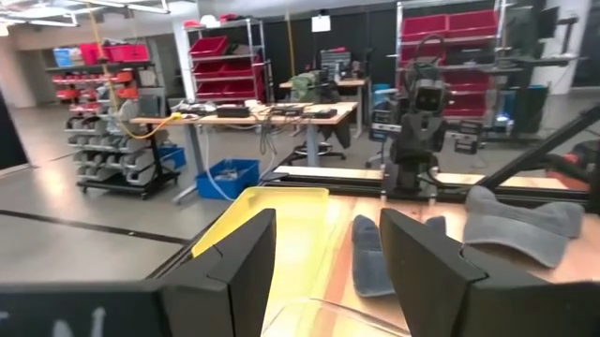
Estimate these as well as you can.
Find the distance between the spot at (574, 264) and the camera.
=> 47 cm
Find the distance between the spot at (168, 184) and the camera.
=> 322 cm
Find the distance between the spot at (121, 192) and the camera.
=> 312 cm
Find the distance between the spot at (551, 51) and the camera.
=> 316 cm
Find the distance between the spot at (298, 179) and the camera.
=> 84 cm
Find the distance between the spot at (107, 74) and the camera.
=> 247 cm
